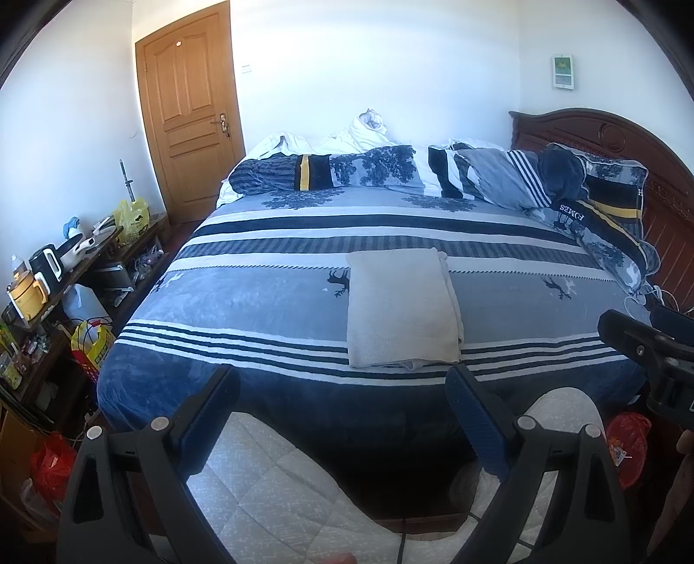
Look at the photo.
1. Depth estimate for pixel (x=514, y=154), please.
82.9cm
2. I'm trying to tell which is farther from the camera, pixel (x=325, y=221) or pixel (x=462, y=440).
Pixel (x=325, y=221)
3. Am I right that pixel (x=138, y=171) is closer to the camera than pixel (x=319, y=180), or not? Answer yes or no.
No
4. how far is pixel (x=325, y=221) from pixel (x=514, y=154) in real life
83.7cm
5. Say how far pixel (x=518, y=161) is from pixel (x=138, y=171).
280.1cm
